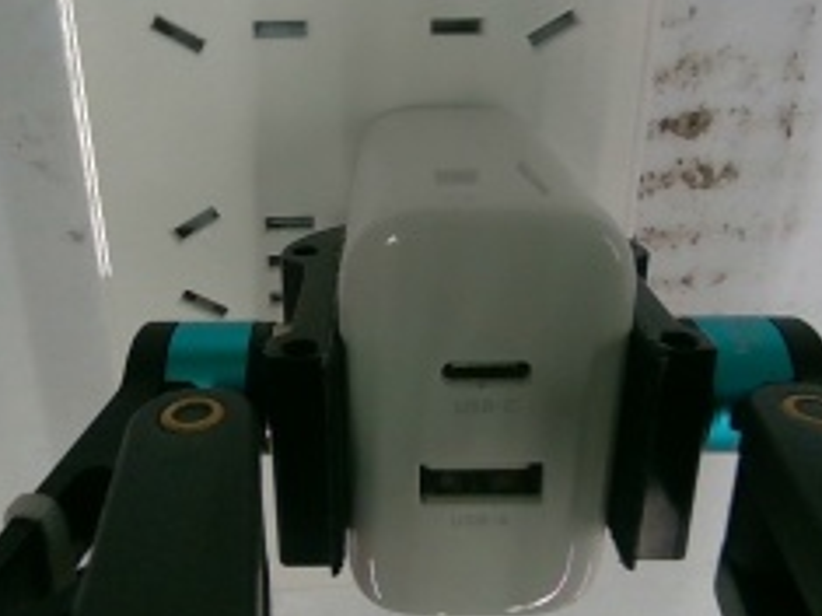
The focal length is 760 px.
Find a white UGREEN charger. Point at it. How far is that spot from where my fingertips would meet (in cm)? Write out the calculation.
Where the fingertips would meet: pixel (436, 288), depth ≈ 11.2 cm
White UGREEN charger: pixel (487, 274), depth ≈ 7.6 cm
Ahead = object depth - fingertip depth = 7.6 - 11.2 = -3.6 cm
Right of the fingertips ≈ 0.2 cm
Down from the fingertips ≈ -0.3 cm
Distance = sqrt(ahead^2 + right^2 + down^2) = sqrt((-3.6)^2 + 0.2^2 + (-0.3)^2) = 3.6 cm
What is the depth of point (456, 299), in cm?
7.7
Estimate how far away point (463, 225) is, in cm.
7.4
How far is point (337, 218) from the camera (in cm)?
11.8
